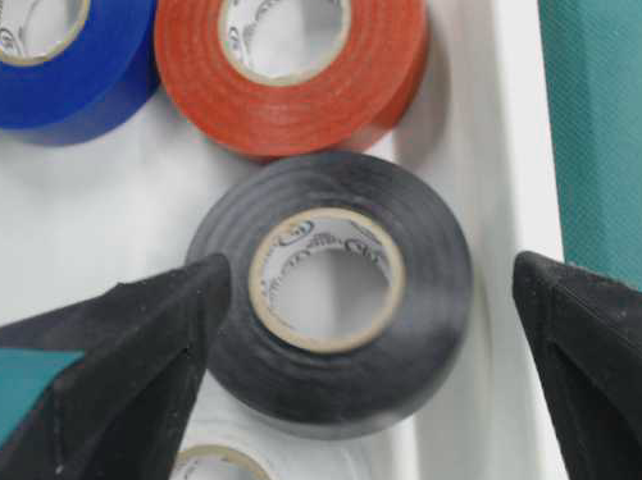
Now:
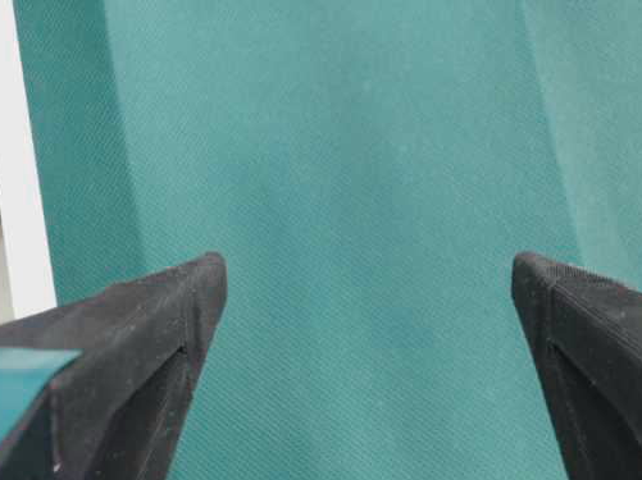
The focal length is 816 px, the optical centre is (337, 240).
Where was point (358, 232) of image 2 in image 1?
out of view
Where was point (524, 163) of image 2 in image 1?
out of view
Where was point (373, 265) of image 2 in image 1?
out of view
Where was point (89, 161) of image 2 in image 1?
hidden
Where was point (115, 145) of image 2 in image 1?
[593, 261]
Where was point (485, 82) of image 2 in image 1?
out of view
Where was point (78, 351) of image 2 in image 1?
on the gripper
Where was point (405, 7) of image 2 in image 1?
out of view
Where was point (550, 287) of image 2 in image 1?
on the gripper
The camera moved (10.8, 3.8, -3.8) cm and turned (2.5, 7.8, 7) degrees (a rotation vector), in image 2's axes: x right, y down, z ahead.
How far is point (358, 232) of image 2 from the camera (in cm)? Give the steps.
In image 1: out of view, so can't triangulate
Depth by eye ≈ 24.5 cm
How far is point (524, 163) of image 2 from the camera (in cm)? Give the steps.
In image 1: out of view, so can't triangulate
Depth by eye ≈ 24.4 cm
